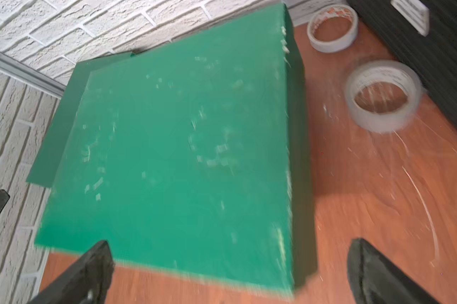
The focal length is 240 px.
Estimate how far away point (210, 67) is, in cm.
27.8
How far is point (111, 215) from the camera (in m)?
0.266
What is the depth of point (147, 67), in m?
0.339
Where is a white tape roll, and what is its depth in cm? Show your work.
Position in the image: (384, 71)
Opposite edges: (373, 62), (396, 130)
Apparent size = sqrt((396 - 373)**2 + (130 - 62)**2) = 72 px
Physical size ~ 10.5 cm
Distance from the camera = focal length * physical size / apparent size = 240 * 10.5 / 72 = 35.0 cm
